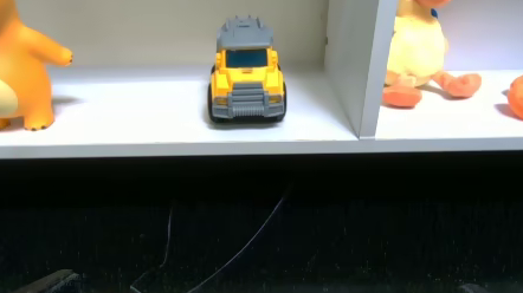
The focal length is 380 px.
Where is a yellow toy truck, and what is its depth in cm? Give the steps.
Location: (247, 86)
Edges: (212, 69), (281, 69)
Size in pixels = 281 − 212 = 69 px
Actual size ≈ 5.3 cm
Distance = focal length × actual size ÷ size in pixels = 380 × 5.3 ÷ 69 = 29.2 cm
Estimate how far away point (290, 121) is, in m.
0.320
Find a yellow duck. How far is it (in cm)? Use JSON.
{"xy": [418, 51], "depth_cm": 33.8}
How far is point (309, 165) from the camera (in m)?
0.443
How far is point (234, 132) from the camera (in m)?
0.305
